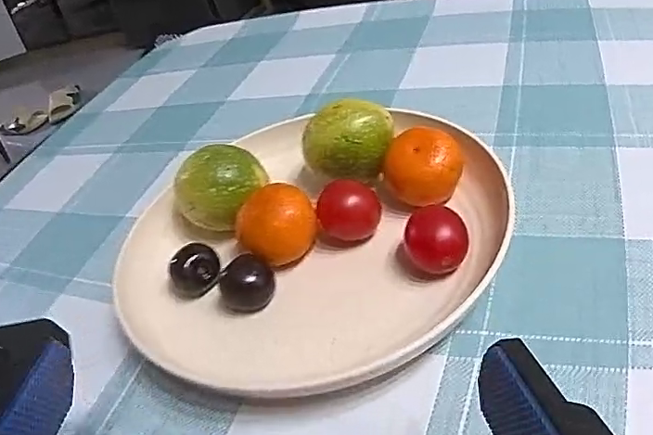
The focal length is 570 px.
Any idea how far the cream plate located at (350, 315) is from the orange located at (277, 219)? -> Estimated: 5.6 cm.
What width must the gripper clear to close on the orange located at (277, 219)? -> 3.8 cm
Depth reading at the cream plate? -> Depth: 24.5 cm.
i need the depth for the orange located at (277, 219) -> 26.6 cm, roughly.
